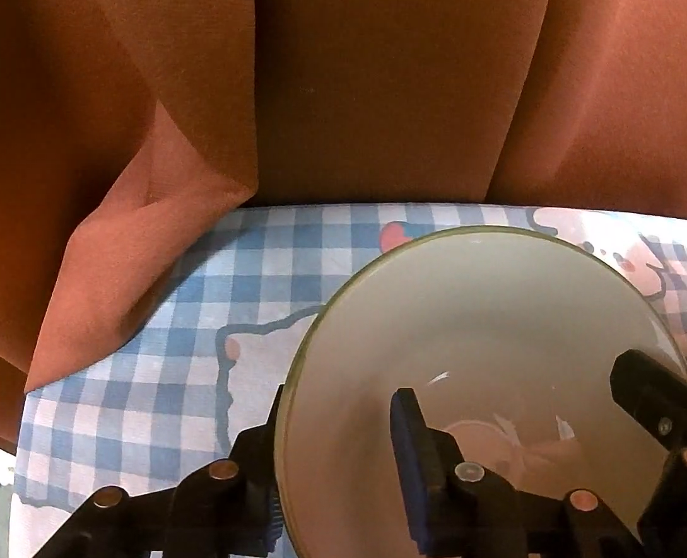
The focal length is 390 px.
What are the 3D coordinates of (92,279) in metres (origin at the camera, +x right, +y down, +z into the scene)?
(-0.116, -0.001, 0.152)

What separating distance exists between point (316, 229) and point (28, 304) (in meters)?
0.196

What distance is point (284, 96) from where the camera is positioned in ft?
0.459

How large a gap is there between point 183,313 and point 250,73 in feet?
0.396

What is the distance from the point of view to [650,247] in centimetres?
21.3

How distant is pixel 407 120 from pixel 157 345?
0.158m

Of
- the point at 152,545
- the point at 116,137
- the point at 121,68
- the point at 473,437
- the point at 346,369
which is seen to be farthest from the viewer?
the point at 116,137

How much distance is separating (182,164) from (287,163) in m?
0.058

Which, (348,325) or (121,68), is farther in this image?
(121,68)

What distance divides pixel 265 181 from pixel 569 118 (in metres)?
0.165

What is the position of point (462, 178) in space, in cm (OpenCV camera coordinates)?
(6.5, -5.6, 20.3)

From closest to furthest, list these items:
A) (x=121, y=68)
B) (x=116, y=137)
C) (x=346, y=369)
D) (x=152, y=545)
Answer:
(x=152, y=545)
(x=346, y=369)
(x=121, y=68)
(x=116, y=137)

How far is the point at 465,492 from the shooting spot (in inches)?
2.56

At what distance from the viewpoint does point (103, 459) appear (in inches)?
5.53

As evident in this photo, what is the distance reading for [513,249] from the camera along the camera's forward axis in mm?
118

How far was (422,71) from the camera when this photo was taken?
13.6 cm

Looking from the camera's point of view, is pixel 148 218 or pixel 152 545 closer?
pixel 152 545

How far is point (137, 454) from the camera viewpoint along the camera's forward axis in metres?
0.144

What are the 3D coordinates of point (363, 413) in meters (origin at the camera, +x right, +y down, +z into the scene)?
(0.006, 0.040, 0.111)

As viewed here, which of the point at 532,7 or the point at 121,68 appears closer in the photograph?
the point at 532,7

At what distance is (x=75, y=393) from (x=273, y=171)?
15.3 cm

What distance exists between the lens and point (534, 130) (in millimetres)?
177

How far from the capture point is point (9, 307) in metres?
0.182
